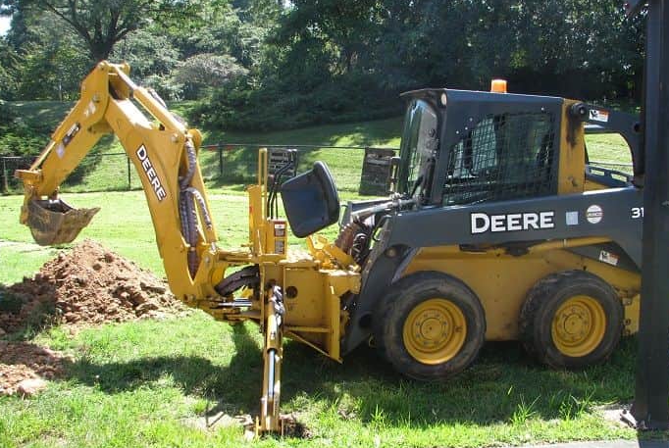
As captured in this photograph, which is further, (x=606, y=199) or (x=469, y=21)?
(x=469, y=21)

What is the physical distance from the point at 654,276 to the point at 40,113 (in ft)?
105

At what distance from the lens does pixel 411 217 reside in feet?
19.3

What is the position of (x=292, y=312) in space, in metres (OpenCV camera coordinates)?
(-0.36, 0.76, 6.21)

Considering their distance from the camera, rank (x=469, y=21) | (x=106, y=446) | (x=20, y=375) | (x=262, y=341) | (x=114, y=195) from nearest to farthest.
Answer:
(x=106, y=446) → (x=20, y=375) → (x=262, y=341) → (x=114, y=195) → (x=469, y=21)

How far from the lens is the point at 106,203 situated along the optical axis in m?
19.2

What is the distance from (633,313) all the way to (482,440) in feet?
8.80

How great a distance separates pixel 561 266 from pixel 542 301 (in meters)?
0.51

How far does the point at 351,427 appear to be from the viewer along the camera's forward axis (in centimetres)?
506

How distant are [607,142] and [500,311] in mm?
20417

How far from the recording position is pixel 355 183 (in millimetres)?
21167

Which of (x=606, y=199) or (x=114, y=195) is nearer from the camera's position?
(x=606, y=199)

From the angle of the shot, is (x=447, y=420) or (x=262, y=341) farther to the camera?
(x=262, y=341)

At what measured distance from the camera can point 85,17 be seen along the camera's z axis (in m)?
34.3

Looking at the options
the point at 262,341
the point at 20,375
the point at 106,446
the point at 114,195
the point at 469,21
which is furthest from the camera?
the point at 469,21

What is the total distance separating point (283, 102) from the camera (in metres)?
32.1

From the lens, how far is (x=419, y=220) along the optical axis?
5.88 metres

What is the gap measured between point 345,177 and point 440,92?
15.9m

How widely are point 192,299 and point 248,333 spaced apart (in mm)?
1126

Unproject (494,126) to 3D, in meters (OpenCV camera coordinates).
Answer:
(1.35, -0.82, 6.14)

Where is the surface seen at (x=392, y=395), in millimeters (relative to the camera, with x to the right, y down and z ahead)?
(451, 1326, 5612)

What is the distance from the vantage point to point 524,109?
613 cm

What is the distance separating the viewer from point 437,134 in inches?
241
